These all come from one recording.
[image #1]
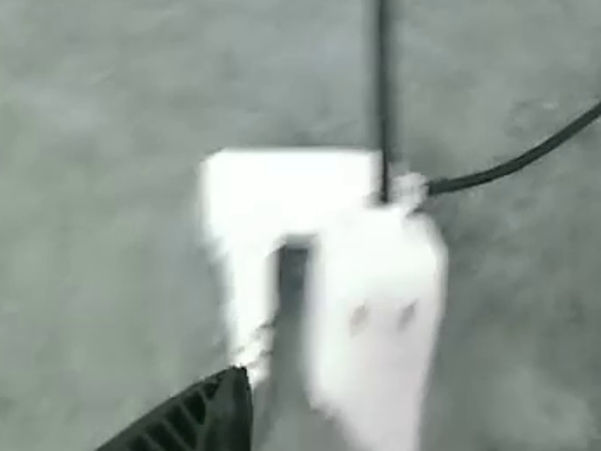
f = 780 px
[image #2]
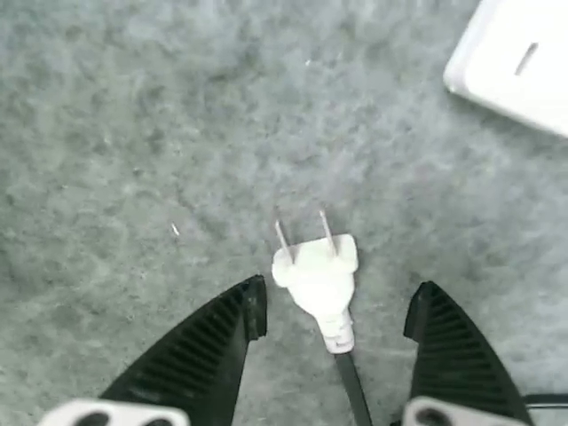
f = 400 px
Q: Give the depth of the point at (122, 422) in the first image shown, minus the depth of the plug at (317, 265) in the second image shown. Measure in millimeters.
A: 80
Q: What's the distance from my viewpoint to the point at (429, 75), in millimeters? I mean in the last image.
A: 104
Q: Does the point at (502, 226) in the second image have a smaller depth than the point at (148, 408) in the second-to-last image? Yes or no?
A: yes
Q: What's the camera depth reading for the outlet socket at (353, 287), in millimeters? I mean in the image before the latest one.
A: 185
